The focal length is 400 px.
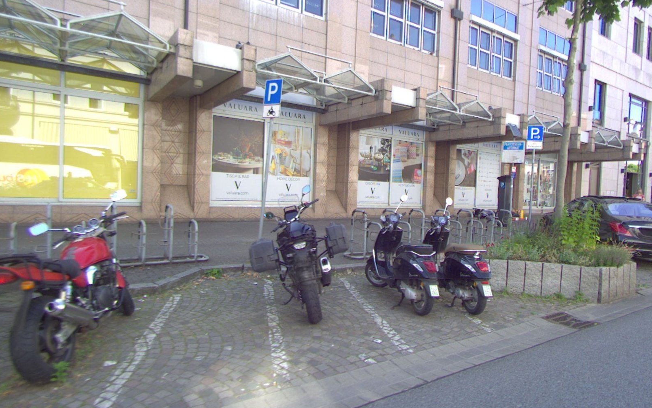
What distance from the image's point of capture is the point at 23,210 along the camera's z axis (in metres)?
9.38

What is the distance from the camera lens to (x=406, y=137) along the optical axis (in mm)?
16244

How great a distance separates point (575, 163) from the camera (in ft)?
78.8

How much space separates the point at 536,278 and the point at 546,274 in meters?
0.16

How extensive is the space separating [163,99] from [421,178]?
1023 cm

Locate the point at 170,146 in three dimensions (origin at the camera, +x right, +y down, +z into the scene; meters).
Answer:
(-4.54, -1.63, 11.80)

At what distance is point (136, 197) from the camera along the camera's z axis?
10843 mm

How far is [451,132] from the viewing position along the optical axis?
50.9ft

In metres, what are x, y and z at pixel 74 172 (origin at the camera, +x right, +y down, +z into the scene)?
(-6.57, -0.78, 10.57)

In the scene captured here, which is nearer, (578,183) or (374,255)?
(374,255)

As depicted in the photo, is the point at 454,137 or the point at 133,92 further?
the point at 454,137

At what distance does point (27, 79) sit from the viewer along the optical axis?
943cm

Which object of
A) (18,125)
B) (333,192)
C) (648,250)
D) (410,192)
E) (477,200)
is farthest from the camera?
(477,200)

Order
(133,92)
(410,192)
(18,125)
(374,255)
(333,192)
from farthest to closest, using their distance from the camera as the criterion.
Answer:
(410,192) → (333,192) → (133,92) → (18,125) → (374,255)

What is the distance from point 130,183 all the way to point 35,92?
9.87 ft

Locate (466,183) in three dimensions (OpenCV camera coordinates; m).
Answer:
(6.50, -0.90, 18.52)

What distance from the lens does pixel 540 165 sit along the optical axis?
905 inches

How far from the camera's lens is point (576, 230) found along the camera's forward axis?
22.1 feet

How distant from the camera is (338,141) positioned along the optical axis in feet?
48.5

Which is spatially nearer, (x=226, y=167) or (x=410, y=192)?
(x=226, y=167)

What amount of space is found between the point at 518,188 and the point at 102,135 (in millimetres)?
18602

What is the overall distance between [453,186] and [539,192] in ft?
27.1

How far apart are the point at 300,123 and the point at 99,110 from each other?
19.3 ft
